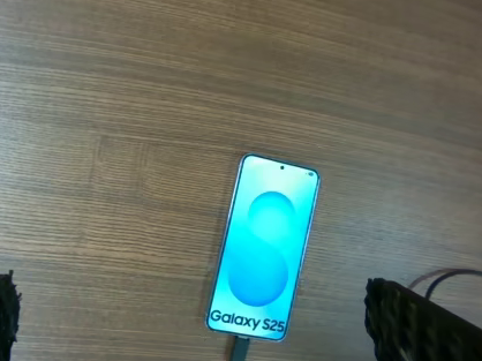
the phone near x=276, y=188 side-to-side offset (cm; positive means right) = +6
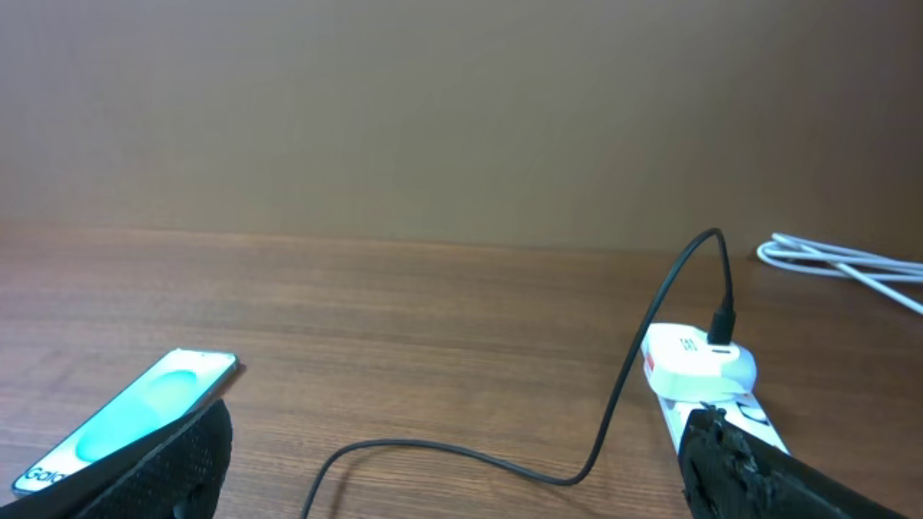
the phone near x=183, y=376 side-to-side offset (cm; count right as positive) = -23
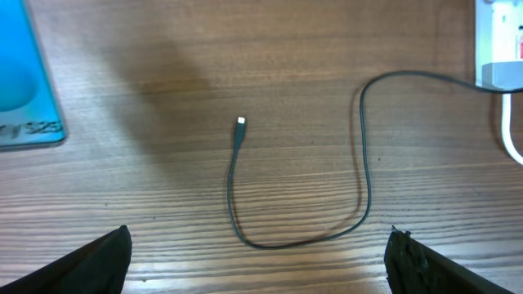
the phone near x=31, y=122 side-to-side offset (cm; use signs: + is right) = -16
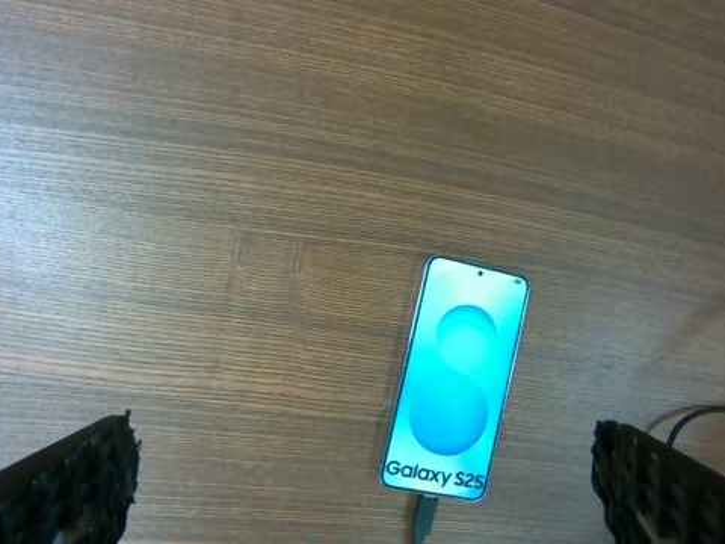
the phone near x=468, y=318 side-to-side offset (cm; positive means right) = +6
